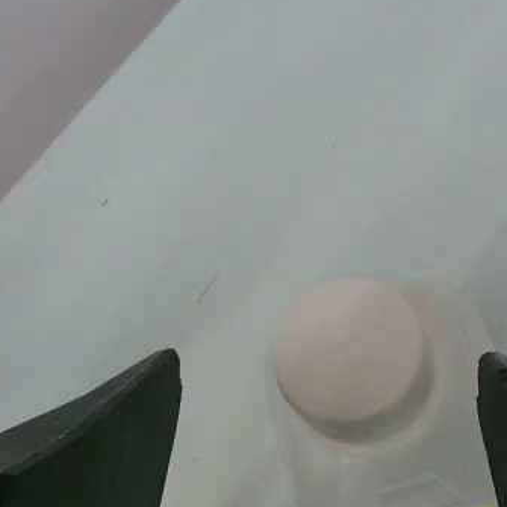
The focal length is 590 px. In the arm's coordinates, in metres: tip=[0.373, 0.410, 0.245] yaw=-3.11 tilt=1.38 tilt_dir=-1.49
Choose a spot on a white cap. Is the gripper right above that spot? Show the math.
White cap: pixel (347, 353)
Where the gripper would land: (327, 364)
Gap right in the image ≈ 0.007 m
Gap up in the image ≈ 0.001 m
Image right, in the arm's axes = (cos(yaw), sin(yaw)) = (cos(-3.11), sin(-3.11)) = (-1.000, -0.032)
Image up, in the arm's axes = (-sin(yaw), cos(yaw)) = (0.032, -1.000)
Move = gap right * image right + gap up * image up = 0.007 * (-1.000, -0.032) + 0.001 * (0.032, -1.000) = (-0.007, -0.001) m
New position = tip + move = (0.373, 0.410) + (-0.007, -0.001) = (0.366, 0.409) m
Distance to move = sqrt((-0.007)^2 + (-0.001)^2) = 0.007 m
Lined up (within 0.02 m)? 0.007 < 0.02, so yes
